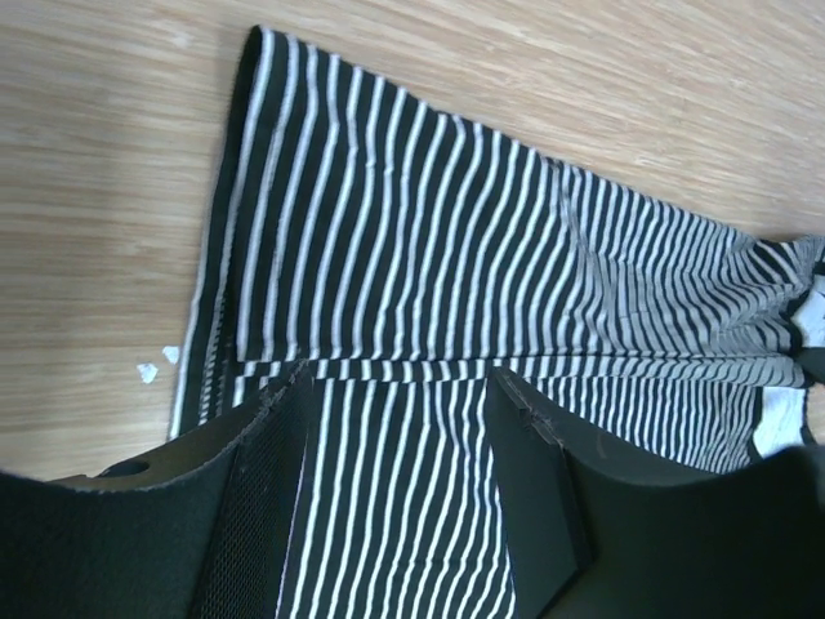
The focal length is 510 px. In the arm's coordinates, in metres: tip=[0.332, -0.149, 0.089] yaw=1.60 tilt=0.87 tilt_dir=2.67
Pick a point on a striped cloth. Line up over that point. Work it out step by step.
Striped cloth: at (396, 245)
Spot straight below the gripper: (318, 335)
Error right in the image ≈ 0.037 m
Error up in the image ≈ 0.037 m
Image right, in the arm's axes = (cos(yaw), sin(yaw)) = (cos(1.60), sin(1.60)) = (-0.029, 1.000)
Image up, in the arm's axes = (-sin(yaw), cos(yaw)) = (-1.000, -0.029)
Move = error right · image right + error up · image up = 0.037 · (-0.029, 1.000) + 0.037 · (-1.000, -0.029) = (-0.038, 0.036) m
Target = tip + move = (0.332, -0.149) + (-0.038, 0.036) = (0.294, -0.113) m
Distance to move = √((-0.038)² + 0.036²) = 0.052 m
Already lined up (within 0.02 m)? 0.052 ≥ 0.02, so no
